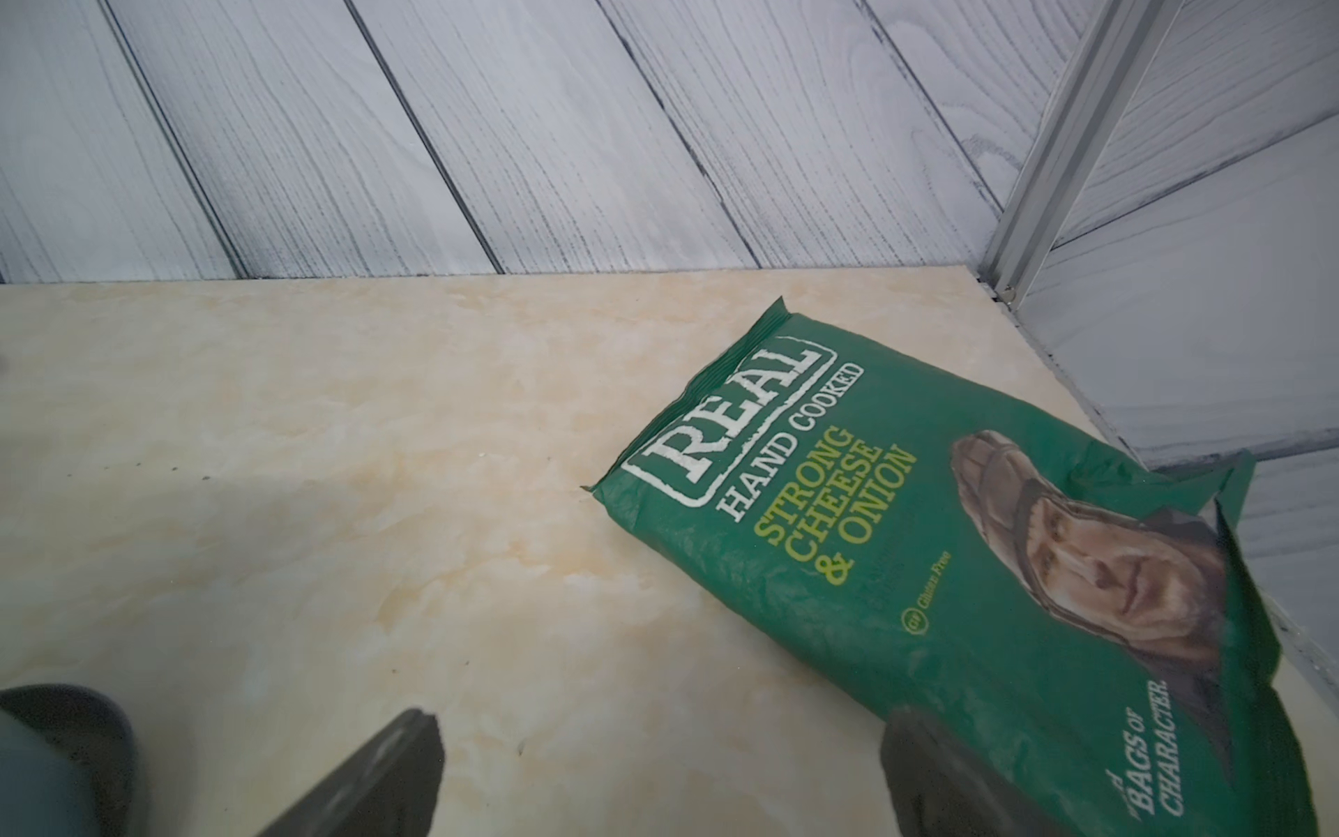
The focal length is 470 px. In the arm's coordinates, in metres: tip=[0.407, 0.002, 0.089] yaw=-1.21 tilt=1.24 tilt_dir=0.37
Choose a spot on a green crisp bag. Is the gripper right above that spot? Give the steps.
Green crisp bag: pixel (997, 579)
Spot straight below the gripper: (670, 789)
Offset right in the picture ≈ 0.123 m
Offset up in the picture ≈ 0.059 m
Picture right, in the arm's axes = (cos(yaw), sin(yaw)) = (cos(-1.21), sin(-1.21)) = (0.353, -0.936)
Picture up, in the arm's axes = (-sin(yaw), cos(yaw)) = (0.936, 0.353)
Move = offset right × picture right + offset up × picture up = 0.123 × (0.353, -0.936) + 0.059 × (0.936, 0.353) = (0.099, -0.094) m
Target = tip + move = (0.407, 0.002) + (0.099, -0.094) = (0.506, -0.092) m
Distance to move = √(0.099² + (-0.094)²) = 0.137 m
Lined up (within 0.02 m)? 0.137 ≥ 0.02, so no
